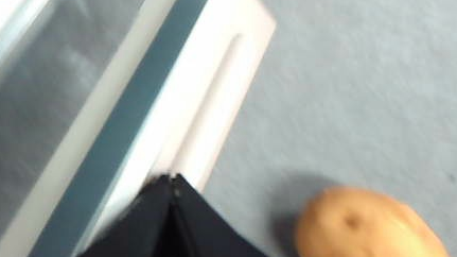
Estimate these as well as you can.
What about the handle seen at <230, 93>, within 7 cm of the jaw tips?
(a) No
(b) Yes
b
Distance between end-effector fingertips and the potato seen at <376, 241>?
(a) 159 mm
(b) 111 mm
a
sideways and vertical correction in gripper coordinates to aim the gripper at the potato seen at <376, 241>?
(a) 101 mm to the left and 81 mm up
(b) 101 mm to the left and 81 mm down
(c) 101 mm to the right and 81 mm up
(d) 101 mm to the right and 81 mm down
d
